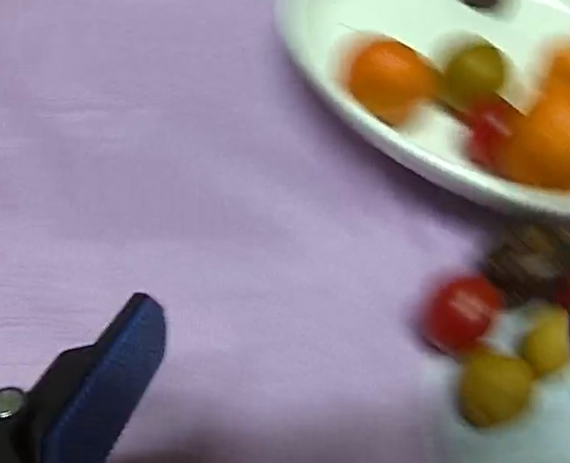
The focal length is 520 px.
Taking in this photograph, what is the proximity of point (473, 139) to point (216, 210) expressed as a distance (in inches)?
4.39

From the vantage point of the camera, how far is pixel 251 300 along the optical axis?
0.604 ft

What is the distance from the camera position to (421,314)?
184mm

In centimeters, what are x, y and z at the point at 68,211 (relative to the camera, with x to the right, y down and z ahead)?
(-9.0, -0.5, 19.9)

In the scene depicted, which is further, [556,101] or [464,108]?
[464,108]

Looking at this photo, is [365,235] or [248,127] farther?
[248,127]

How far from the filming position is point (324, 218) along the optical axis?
0.679ft

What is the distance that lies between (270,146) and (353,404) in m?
0.119

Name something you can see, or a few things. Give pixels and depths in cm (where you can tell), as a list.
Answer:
- plate [316, 56]
- loose fruits [495, 377]: 14.9 cm

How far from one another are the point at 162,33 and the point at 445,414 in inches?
9.49

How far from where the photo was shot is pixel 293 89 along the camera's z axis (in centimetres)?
25.1

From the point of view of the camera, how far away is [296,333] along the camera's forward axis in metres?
0.178

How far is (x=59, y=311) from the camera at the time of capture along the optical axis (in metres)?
0.175

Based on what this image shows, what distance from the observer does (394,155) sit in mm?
196

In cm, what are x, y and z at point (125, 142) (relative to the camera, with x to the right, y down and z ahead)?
(-7.3, -3.8, 22.3)

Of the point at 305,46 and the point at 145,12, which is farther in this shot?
the point at 145,12

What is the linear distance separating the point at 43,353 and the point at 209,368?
0.060 metres

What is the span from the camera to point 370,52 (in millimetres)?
204
